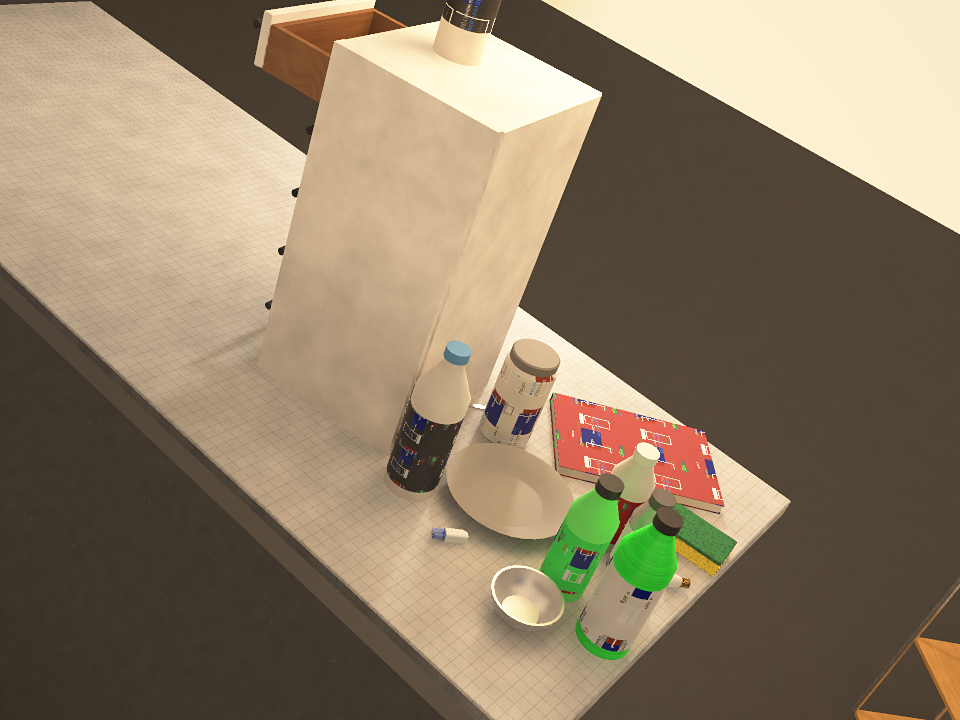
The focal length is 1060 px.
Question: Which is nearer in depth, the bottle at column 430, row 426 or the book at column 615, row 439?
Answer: the bottle

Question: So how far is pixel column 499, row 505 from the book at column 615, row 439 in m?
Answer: approx. 0.25 m

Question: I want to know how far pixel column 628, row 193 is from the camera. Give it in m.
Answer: approx. 4.41 m

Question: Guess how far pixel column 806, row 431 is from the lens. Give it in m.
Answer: approx. 3.33 m

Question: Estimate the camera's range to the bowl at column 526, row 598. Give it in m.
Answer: approx. 1.22 m

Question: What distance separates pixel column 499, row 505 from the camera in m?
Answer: approx. 1.34 m

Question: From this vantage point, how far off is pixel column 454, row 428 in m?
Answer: approx. 1.24 m

